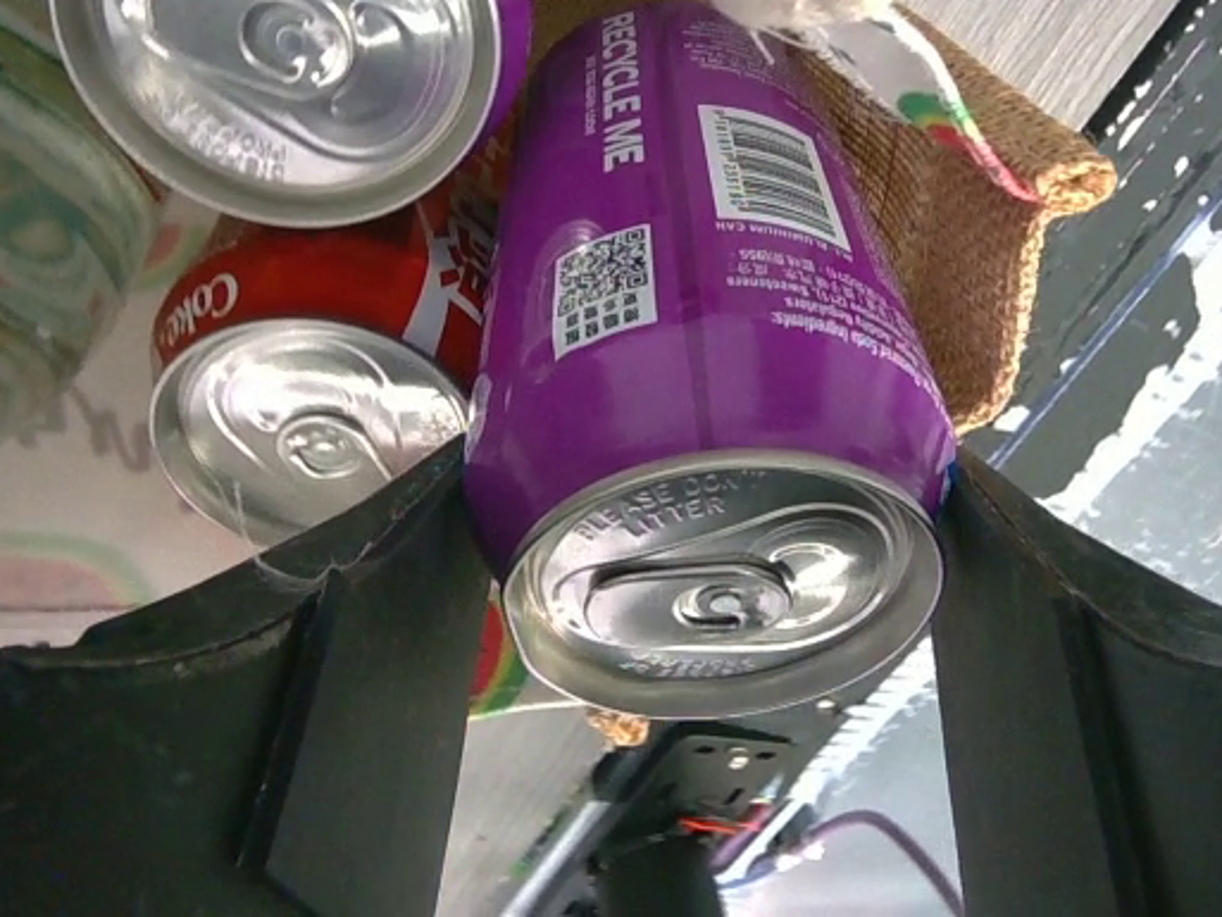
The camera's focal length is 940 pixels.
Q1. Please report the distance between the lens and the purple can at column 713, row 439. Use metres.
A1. 0.105m.

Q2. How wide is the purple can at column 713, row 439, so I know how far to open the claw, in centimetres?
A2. 6.0cm.

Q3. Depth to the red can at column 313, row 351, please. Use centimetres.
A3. 15.1cm.

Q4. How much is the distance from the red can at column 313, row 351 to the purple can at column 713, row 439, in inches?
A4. 3.2in.

